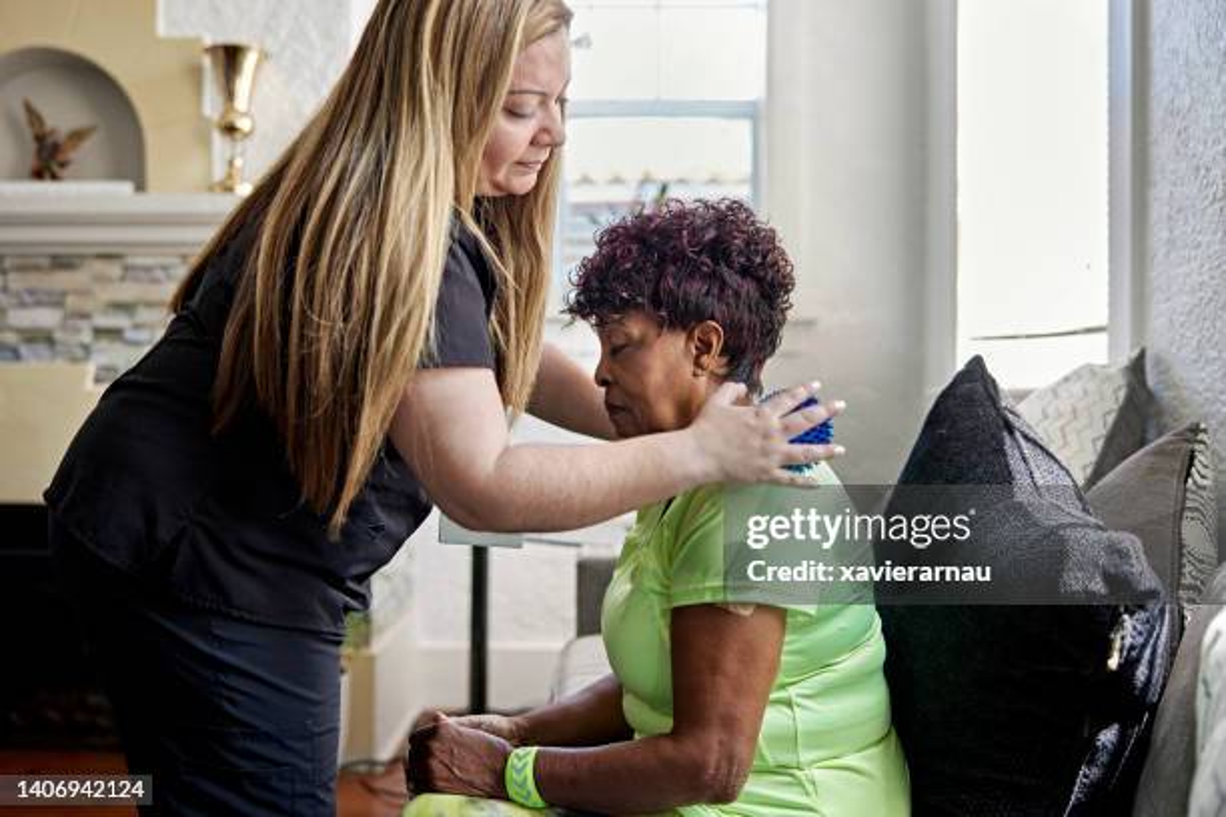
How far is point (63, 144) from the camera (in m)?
2.63
